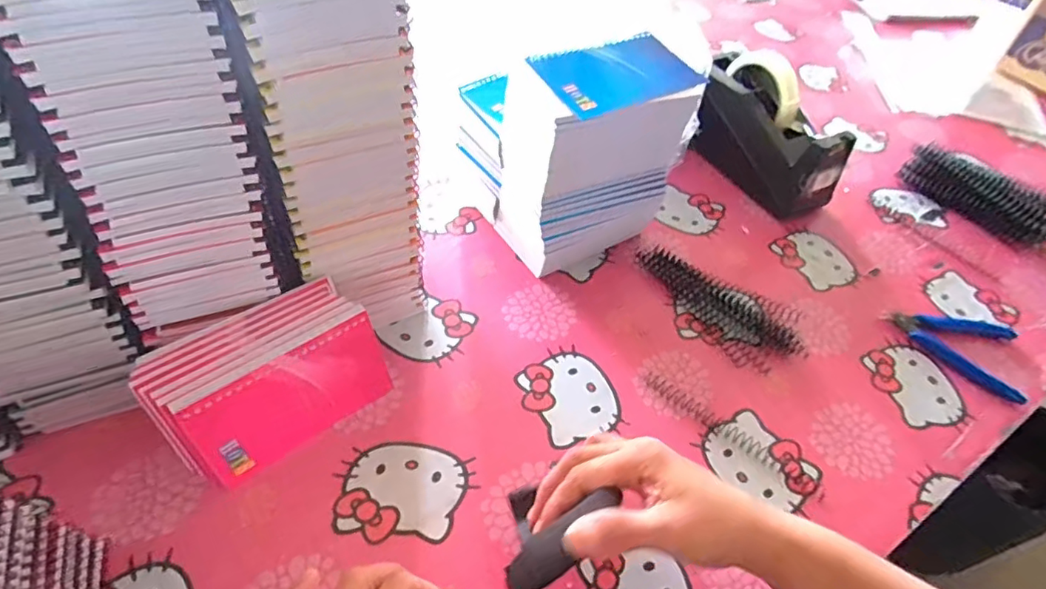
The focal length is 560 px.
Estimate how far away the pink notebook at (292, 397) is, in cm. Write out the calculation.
Opposite edges: (190, 450), (382, 348)
Physical size ≈ 15.1 cm
Size in pixels = √((382 − 190)² + (450 − 348)²) = 217 px
Distance = focal length × physical size / size in pixels = 560 × 15.1 / 217 = 39.0 cm
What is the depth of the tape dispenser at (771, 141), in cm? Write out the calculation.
Opposite edges: (709, 74), (837, 183)
Physical size ≈ 18.8 cm
Size in pixels = √((837 − 709)² + (183 − 74)²) = 168 px
Distance = focal length × physical size / size in pixels = 560 × 18.8 / 168 = 62.7 cm
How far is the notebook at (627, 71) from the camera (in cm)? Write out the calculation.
Opposite edges: (526, 60), (706, 80)
Physical size ≈ 14.4 cm
Size in pixels = √((706 − 526)² + (80 − 60)²) = 181 px
Distance = focal length × physical size / size in pixels = 560 × 14.4 / 181 = 44.6 cm
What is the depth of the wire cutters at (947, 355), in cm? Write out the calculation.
Opposite edges: (888, 316), (1027, 400)
Physical size ≈ 15.0 cm
Size in pixels = √((1027 − 888)² + (400 − 316)²) = 162 px
Distance = focal length × physical size / size in pixels = 560 × 15.0 / 162 = 51.9 cm
